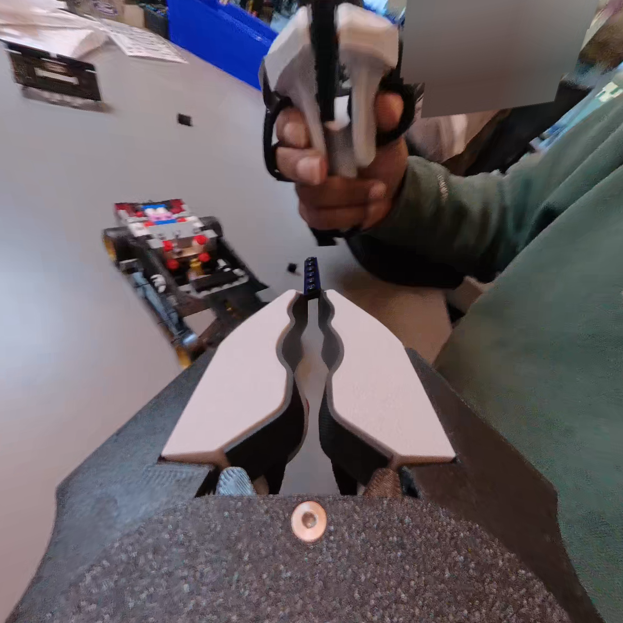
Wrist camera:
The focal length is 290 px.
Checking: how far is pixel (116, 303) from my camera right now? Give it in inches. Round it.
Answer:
around 7 inches
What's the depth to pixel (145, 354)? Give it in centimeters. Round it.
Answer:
around 17 centimeters
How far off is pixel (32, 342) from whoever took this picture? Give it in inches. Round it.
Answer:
around 6 inches
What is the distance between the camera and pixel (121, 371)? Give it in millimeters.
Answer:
around 161 millimeters
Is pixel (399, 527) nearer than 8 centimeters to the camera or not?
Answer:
yes
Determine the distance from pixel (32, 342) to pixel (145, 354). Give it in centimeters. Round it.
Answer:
around 5 centimeters
